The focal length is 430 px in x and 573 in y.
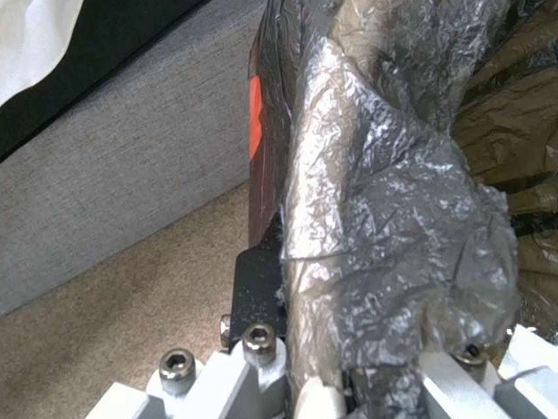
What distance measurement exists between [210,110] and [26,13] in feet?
0.57

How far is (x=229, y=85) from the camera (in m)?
0.35

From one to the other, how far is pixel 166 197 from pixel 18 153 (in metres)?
0.13

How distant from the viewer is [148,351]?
14.87 inches

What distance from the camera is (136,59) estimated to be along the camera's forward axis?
1.033 feet

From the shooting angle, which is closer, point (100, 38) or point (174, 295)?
point (100, 38)

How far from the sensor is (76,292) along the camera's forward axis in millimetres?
410

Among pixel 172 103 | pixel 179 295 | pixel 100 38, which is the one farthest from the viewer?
pixel 179 295

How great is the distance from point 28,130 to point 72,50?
2.09 inches

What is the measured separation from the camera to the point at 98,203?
14.51 inches

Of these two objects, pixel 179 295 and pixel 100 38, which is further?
pixel 179 295

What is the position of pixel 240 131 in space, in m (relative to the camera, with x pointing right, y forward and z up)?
(-0.035, 0.392, 0.053)

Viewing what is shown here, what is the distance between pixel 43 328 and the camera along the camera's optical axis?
1.310 ft

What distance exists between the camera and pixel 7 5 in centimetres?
18.6

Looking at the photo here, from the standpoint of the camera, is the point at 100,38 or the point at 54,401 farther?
the point at 54,401

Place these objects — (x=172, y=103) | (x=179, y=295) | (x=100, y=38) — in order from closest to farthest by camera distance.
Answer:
(x=100, y=38)
(x=172, y=103)
(x=179, y=295)

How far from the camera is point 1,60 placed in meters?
0.21

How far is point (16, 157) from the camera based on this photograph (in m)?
0.30

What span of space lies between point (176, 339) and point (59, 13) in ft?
0.77

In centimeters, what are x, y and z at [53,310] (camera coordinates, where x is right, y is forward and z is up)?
(-21.6, 40.5, -7.3)

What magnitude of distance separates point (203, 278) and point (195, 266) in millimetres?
13

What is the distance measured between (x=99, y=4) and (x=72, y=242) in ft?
0.59

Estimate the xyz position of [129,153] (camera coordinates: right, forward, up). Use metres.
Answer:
(-0.122, 0.348, 0.035)
